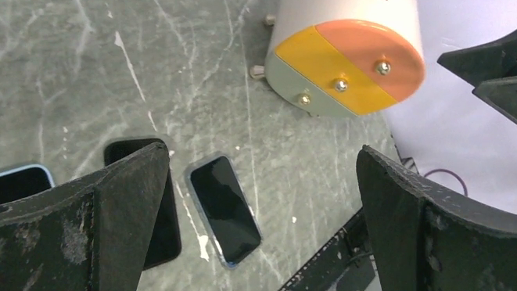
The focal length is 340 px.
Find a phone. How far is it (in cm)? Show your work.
Position in the image: (230, 222)
Edges: (204, 160), (245, 257)
Apparent span = √((245 − 204)² + (257 − 160)²) = 105 px
Actual span ≈ 15.1 cm
Depth = focal length × actual span ÷ apparent span = 340 × 15.1 ÷ 105 = 48.9 cm
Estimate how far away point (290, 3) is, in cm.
53.3
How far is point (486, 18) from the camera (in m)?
0.710
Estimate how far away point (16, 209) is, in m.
0.078
